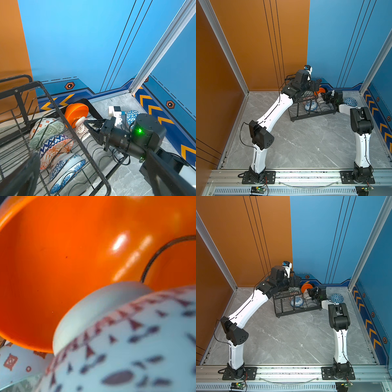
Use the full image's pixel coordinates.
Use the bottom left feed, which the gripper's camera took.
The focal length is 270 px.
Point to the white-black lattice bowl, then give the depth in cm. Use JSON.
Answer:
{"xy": [190, 387], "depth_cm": 5.7}

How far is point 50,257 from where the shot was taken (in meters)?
0.15

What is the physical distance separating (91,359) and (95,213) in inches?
3.20

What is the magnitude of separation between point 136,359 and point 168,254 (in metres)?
0.10

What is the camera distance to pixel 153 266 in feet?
0.52

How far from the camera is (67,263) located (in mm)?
153

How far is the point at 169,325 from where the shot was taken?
0.07 meters

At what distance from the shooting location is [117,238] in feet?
0.48

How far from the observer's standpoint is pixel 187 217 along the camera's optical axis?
0.13 meters

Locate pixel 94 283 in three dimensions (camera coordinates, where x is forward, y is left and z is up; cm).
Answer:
(16.4, 0.4, 0.6)

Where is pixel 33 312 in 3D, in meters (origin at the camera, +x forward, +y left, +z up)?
(0.153, 0.038, -0.010)

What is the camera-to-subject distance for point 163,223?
0.14m

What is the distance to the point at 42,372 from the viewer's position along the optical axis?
0.17m

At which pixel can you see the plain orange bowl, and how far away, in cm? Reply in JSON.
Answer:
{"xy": [85, 241], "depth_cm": 14.6}
